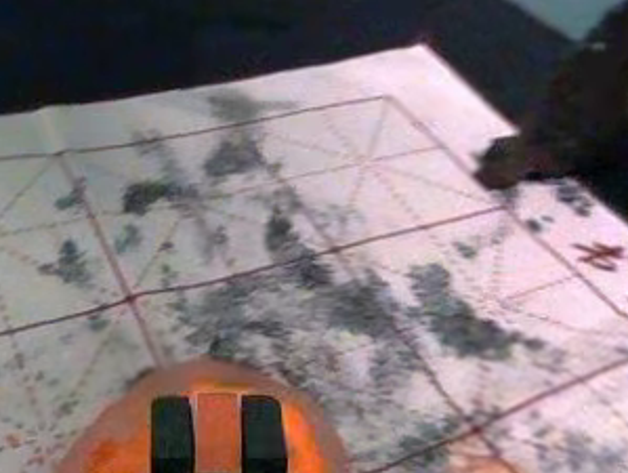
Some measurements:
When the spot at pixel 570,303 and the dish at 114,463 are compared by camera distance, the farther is the spot at pixel 570,303.
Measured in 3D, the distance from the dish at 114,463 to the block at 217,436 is 12.5 cm.
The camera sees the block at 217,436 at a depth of 15.4 cm.
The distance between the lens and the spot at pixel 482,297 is 37.8 cm.
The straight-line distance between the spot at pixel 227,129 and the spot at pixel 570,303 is 18.3 cm.
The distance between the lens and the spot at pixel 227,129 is 43.4 cm.
